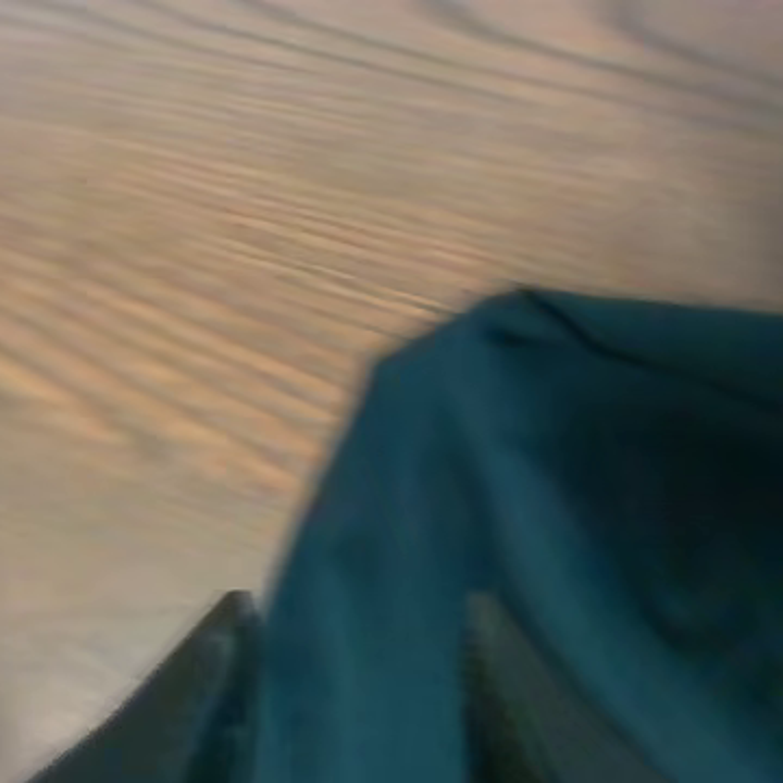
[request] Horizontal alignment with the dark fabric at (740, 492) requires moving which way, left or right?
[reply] It's right for the dark fabric at (740, 492).
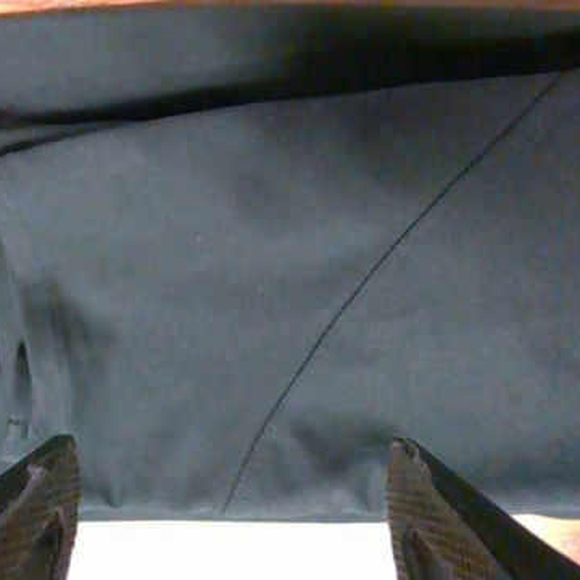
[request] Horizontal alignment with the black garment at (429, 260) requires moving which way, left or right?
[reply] It's right for the black garment at (429, 260).
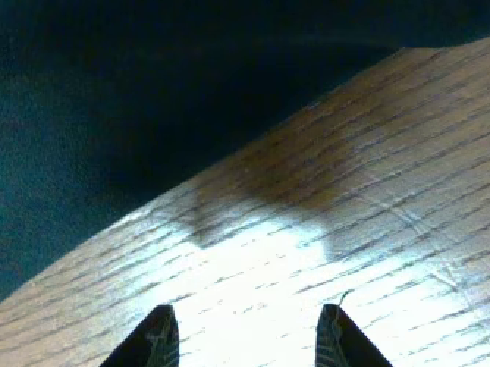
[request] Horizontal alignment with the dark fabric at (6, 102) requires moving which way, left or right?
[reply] It's left for the dark fabric at (6, 102).
